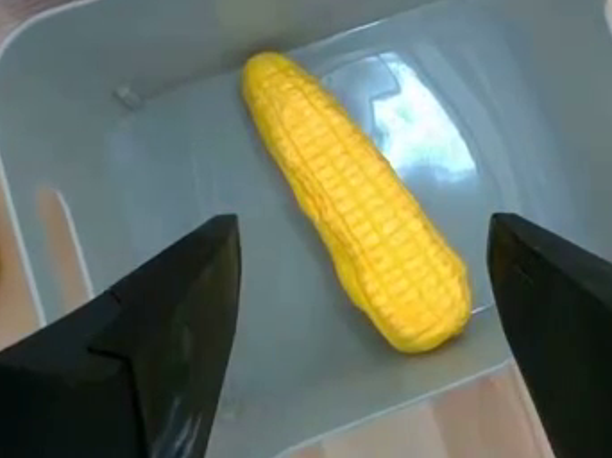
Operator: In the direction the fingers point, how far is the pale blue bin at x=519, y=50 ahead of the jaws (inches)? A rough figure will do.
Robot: Approx. 6 in.
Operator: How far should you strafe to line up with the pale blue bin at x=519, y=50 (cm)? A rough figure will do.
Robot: Should be 8 cm right.
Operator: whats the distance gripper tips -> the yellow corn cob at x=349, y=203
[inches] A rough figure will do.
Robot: I estimate 3 in.
